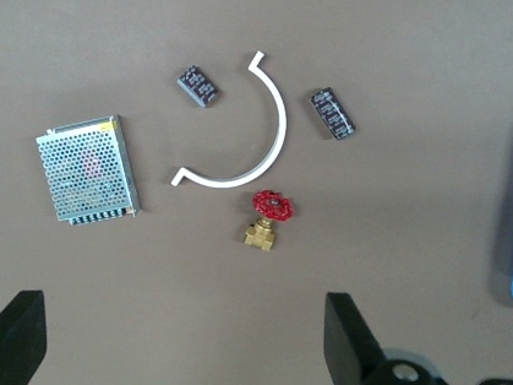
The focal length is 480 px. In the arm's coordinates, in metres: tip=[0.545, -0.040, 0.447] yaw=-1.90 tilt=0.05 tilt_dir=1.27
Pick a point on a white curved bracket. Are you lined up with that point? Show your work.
White curved bracket: at (219, 183)
Where the gripper would land: (223, 155)
Offset right in the picture ~ -0.004 m
Offset up in the picture ~ -0.033 m
Picture right, in the arm's axes = (cos(yaw), sin(yaw)) = (cos(-1.90), sin(-1.90)) = (-0.323, -0.946)
Picture up, in the arm's axes = (-sin(yaw), cos(yaw)) = (0.946, -0.323)
Move = offset right * picture right + offset up * picture up = -0.004 * (-0.323, -0.946) + (-0.033) * (0.946, -0.323) = (-0.030, 0.014) m
Goal = tip + move = (0.545, -0.040) + (-0.030, 0.014) = (0.515, -0.026) m
Length of the move = sqrt((-0.030)**2 + 0.014**2) = 0.033 m
Lined up (within 0.02 m)? 0.033 >= 0.02, so no
